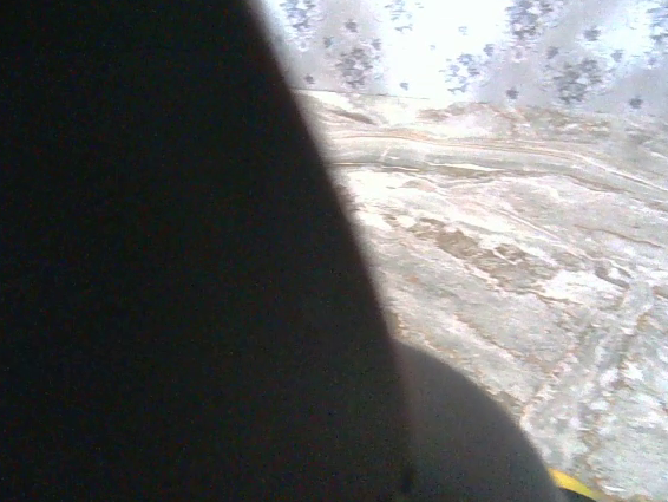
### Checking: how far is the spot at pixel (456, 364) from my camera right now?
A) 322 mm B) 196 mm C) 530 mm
A) 322 mm

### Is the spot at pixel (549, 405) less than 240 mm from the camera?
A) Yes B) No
B) No

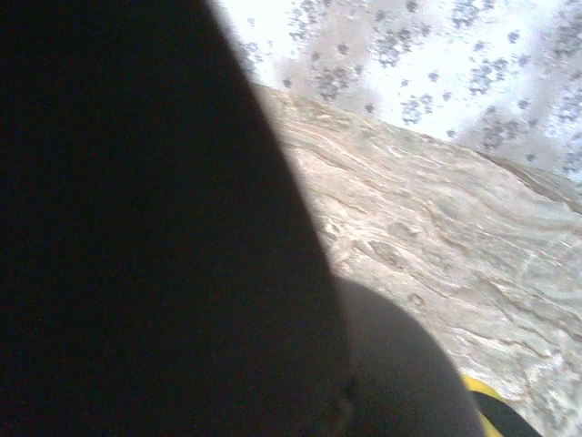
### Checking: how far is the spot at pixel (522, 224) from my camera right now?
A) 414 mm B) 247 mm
A) 414 mm

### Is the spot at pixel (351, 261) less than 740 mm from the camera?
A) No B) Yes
B) Yes

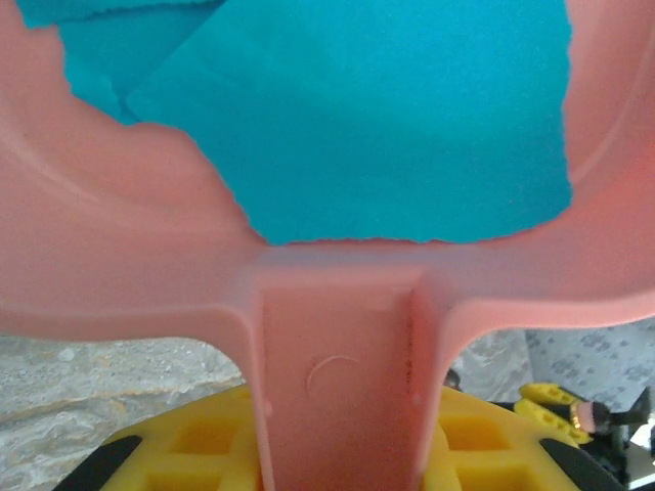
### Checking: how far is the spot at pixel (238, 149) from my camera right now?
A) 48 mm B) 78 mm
B) 78 mm

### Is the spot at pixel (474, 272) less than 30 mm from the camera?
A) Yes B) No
B) No

